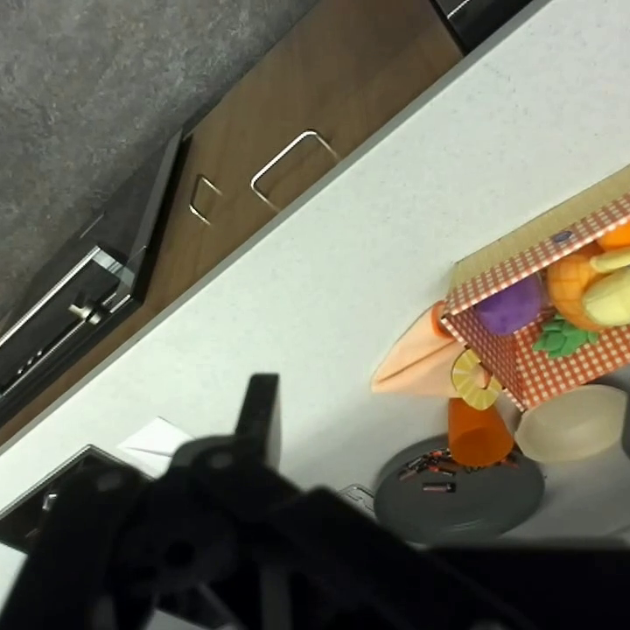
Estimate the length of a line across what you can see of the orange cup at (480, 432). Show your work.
True span ~ 7.5 cm
Opposite edges: (448, 432), (509, 432)
Span in the image = 509 - 448 = 61 px
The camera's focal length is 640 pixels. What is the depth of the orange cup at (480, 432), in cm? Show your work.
Depth = focal length * true span / span in the image = 640 * 7.5 / 61 = 78.7 cm
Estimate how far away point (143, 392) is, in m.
0.824
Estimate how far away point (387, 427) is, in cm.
87.4
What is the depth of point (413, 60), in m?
0.714
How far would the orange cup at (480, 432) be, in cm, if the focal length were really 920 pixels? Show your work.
Depth = focal length * true span / span in the image = 920 * 7.5 / 61 = 113.1 cm
